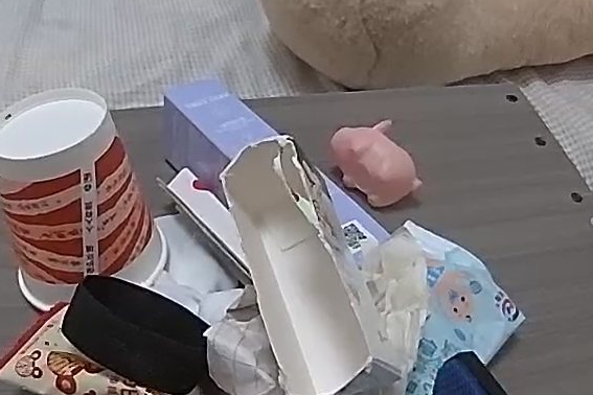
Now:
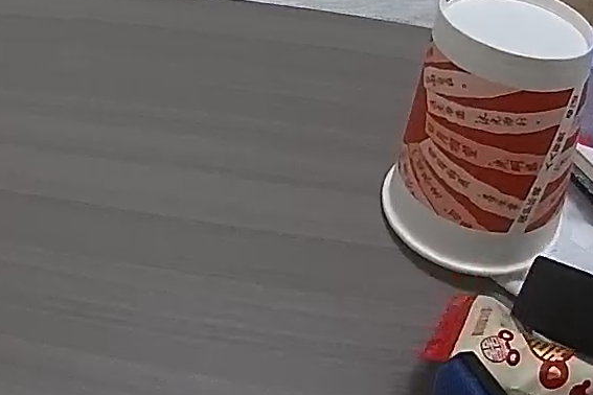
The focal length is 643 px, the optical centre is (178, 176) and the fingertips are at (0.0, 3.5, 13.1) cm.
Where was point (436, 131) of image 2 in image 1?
[8, 219]
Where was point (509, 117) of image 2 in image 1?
[35, 202]
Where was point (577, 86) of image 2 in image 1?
[90, 163]
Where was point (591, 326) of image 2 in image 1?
[94, 345]
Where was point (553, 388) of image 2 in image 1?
[70, 394]
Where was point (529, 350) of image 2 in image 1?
[48, 367]
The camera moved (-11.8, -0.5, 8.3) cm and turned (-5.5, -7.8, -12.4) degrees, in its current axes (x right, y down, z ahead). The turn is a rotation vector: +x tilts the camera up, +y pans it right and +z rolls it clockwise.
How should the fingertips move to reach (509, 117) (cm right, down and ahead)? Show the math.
In image 1: (35, 202)
Lens distortion: too large to triangulate
Estimated depth ~ 17.0 cm
Right of the camera ~ 9.7 cm
Down from the camera ~ -1.7 cm
Offset = (right, down, depth) - fingertips = (9.7, -1.7, 17.0) - (0.0, 3.5, 13.1) = (9.7, -5.2, 3.9) cm
Between the fingers? no
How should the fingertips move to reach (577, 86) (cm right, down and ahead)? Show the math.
In image 1: (90, 163)
Lens distortion: too large to triangulate
Estimated depth ~ 16.4 cm
Right of the camera ~ 11.9 cm
Down from the camera ~ -2.7 cm
Offset = (right, down, depth) - fingertips = (11.9, -2.7, 16.4) - (0.0, 3.5, 13.1) = (11.9, -6.2, 3.3) cm
Between the fingers? no
